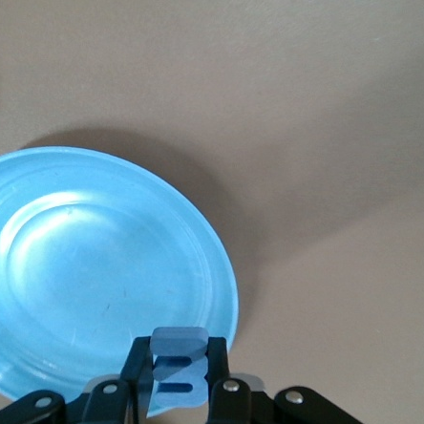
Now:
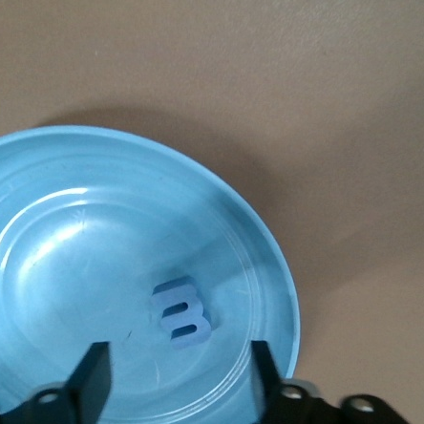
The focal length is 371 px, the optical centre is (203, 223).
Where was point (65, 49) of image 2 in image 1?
[58, 82]
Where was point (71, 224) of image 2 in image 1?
[61, 219]
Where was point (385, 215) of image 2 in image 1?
[308, 217]
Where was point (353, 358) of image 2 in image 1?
[286, 328]
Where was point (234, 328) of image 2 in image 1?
[191, 302]
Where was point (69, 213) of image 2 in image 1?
[60, 210]
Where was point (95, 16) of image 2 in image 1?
[82, 58]
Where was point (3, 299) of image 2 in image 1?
[6, 277]
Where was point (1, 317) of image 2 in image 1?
[4, 291]
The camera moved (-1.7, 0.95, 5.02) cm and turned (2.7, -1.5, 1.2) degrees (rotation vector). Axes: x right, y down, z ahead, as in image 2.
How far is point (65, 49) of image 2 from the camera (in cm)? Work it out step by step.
Match in image 1: (58, 82)
Lens distortion: small
With the camera's turn undone = (58, 82) rotated by (-2.7, 1.5, -1.2) degrees = (69, 106)
Disparity in y = 106 - 49 = 57 px
Pixels from centre = 106 - 223 = -117 px
Depth = (focal length * move down - pixels from centre * move ahead) / disparity = (371 * 0.95 - (-117) * 5.02) / 57 = (352.45 - (-587.34)) / 57 = 939.79 / 57 = 16.5 cm
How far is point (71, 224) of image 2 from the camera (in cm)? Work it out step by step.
Match in image 1: (61, 219)
Lens distortion: small
With the camera's turn undone = (61, 219) rotated by (-2.7, 1.5, -1.2) degrees = (72, 239)
Disparity in y = 239 - 224 = 15 px
Pixels from centre = 239 - 223 = 16 px
Depth = (focal length * move down - pixels from centre * move ahead) / disparity = (371 * 0.95 - 16 * 5.02) / 15 = (352.45 - 80.32) / 15 = 272.13 / 15 = 18.1 cm
